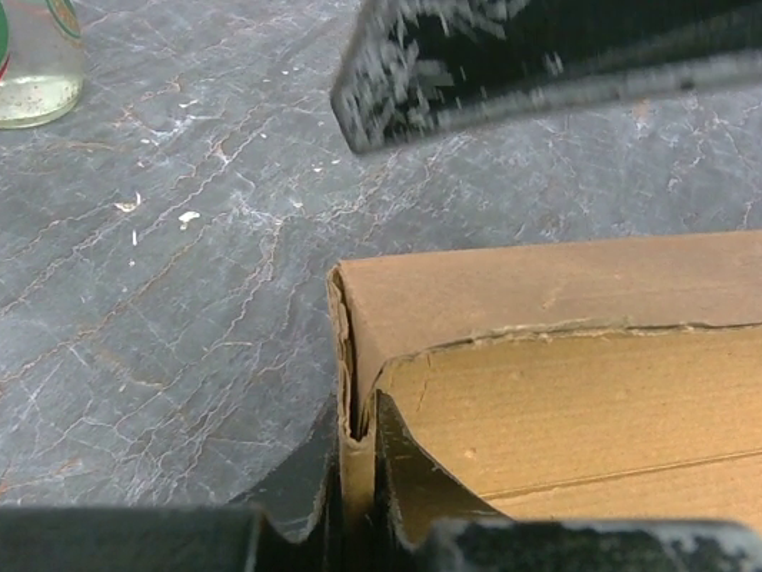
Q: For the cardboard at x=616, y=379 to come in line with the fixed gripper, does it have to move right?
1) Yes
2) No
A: 2
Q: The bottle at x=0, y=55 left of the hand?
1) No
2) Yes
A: 2
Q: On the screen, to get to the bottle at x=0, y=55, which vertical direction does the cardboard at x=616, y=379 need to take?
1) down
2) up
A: 2
